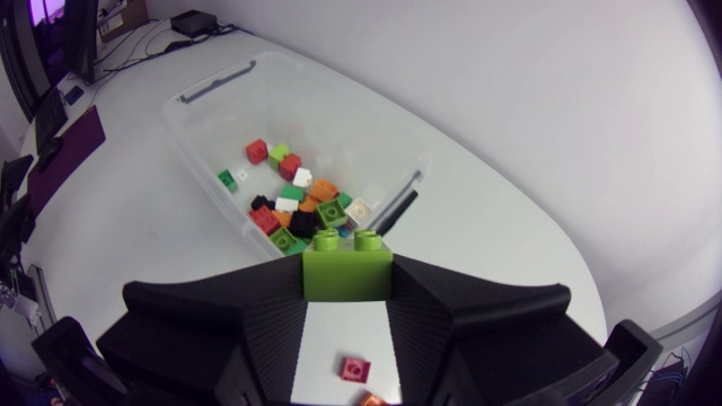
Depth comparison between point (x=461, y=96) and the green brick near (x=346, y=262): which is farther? point (x=461, y=96)
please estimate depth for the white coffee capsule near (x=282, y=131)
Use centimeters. There isn't a white coffee capsule in this view.
